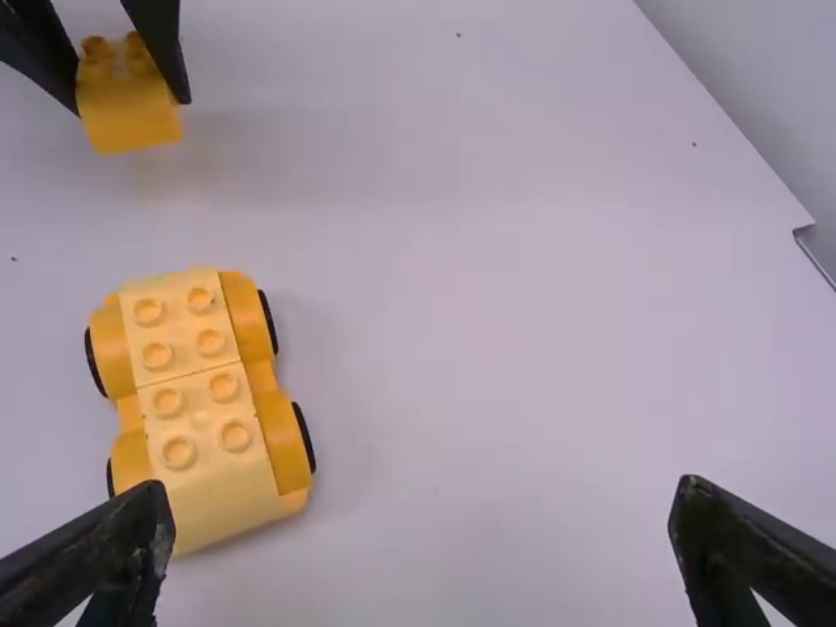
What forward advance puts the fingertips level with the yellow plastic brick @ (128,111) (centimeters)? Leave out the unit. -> 13.7
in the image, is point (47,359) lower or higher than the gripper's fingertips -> higher
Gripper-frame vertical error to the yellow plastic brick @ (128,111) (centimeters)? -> up by 6.0
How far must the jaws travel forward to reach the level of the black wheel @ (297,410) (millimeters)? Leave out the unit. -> 72
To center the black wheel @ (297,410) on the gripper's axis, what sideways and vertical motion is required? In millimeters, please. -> left by 42, down by 31
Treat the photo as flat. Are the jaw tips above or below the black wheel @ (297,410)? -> below
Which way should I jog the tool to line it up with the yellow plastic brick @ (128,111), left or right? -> left
